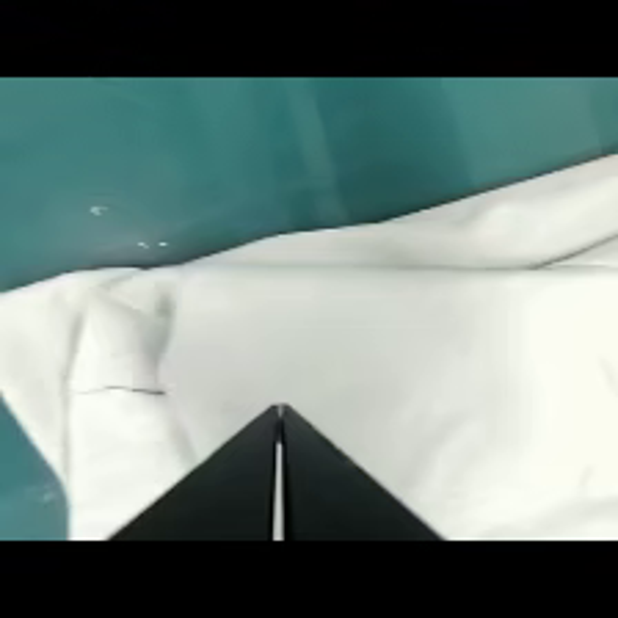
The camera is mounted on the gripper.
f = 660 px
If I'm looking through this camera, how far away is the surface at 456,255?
28.8 cm
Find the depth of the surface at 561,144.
30.3 cm
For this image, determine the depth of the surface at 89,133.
27.7 cm
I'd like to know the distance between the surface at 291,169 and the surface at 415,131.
5.9 cm
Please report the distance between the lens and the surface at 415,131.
29.5 cm
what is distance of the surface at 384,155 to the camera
29.3 cm
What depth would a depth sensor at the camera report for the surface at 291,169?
28.7 cm
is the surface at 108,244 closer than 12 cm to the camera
No
